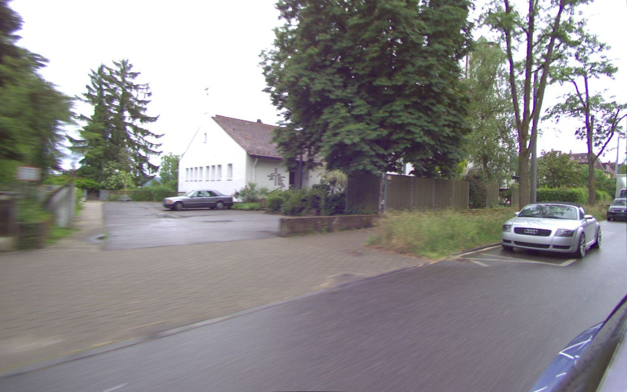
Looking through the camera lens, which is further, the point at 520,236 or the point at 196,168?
the point at 196,168

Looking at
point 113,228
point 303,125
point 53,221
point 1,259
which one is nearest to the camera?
point 1,259

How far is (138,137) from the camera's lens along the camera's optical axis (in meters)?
46.3

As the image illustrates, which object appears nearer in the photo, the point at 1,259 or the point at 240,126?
the point at 1,259

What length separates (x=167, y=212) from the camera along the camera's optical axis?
1936 cm

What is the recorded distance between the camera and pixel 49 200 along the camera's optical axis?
961cm

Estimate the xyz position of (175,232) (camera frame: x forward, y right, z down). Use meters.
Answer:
(10.35, -4.29, 1.22)

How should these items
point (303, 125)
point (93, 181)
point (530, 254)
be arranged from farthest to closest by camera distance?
point (93, 181), point (303, 125), point (530, 254)

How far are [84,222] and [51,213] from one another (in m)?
3.43

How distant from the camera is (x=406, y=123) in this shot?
42.6 feet

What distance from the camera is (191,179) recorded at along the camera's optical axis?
1321 inches

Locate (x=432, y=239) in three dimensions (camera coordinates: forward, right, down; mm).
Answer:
(8461, 3210, 1190)

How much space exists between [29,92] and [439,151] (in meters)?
16.2

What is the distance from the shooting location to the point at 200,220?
571 inches

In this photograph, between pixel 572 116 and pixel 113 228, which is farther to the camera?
pixel 572 116

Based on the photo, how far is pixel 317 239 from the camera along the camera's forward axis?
9313 mm

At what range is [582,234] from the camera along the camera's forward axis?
776 centimetres

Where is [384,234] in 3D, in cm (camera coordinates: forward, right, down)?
(894, 206, 113)

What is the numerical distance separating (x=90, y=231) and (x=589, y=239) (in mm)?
14107

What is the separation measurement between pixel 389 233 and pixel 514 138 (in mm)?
20886

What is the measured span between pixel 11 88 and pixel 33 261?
5.08 meters

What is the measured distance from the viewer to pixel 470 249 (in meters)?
8.49

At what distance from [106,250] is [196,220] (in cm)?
771
